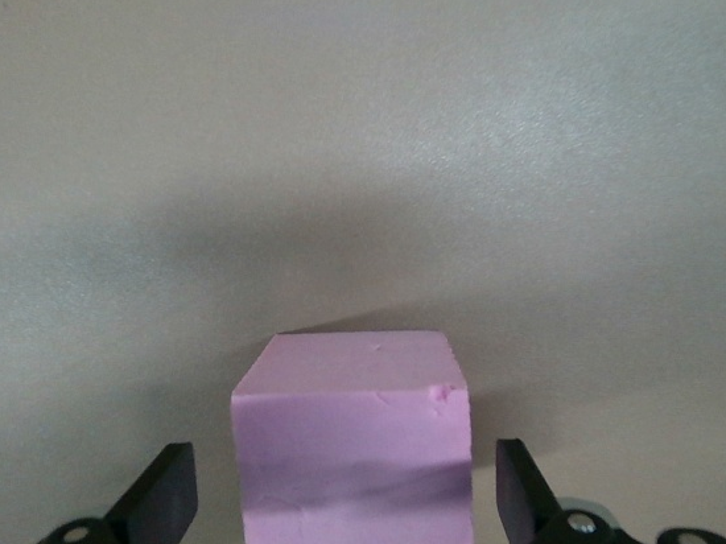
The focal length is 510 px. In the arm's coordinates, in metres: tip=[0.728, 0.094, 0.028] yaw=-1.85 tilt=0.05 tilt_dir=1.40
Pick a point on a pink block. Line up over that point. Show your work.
Pink block: at (349, 464)
Going straight down, the gripper lands at: (346, 446)
Gap right in the image ≈ 0.004 m
Gap up in the image ≈ 0.008 m (as if seen from straight overhead; perspective puts the point's pixel below the landing spot)
Image right, in the arm's axes = (cos(yaw), sin(yaw)) = (cos(-1.85), sin(-1.85)) = (-0.276, -0.961)
Image up, in the arm's axes = (-sin(yaw), cos(yaw)) = (0.961, -0.276)
Move = gap right * image right + gap up * image up = 0.004 * (-0.276, -0.961) + 0.008 * (0.961, -0.276) = (0.007, -0.006) m
New position = tip + move = (0.728, 0.094) + (0.007, -0.006) = (0.735, 0.088) m
Length of the move = sqrt(0.007^2 + (-0.006)^2) = 0.009 m
Already lined up (within 0.02 m)? 0.009 < 0.02, so yes
